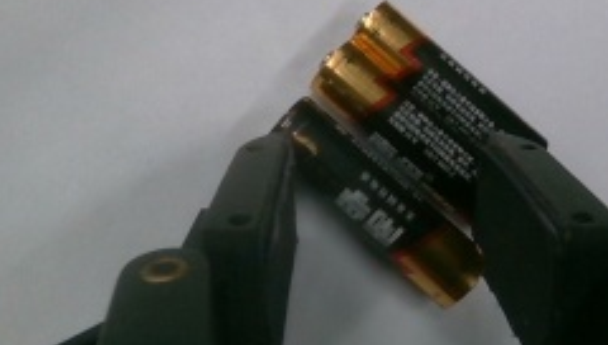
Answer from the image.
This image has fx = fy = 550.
The range from the camera to the point at (x=87, y=57) is 4.6 inches.
Of the two, the point at (x=178, y=145) and the point at (x=553, y=171), the farther is the point at (x=178, y=145).
Of the two, the point at (x=241, y=325) and the point at (x=404, y=239), the one nearest the camera is the point at (x=241, y=325).
Looking through the camera, the point at (x=330, y=140) is about 4.2 inches away.
Measured from the camera, the point at (x=376, y=244) is 4.7 inches away.
Measured in 3D, the distance from the point at (x=376, y=244) to the point at (x=241, y=325) is 2.2 inches.
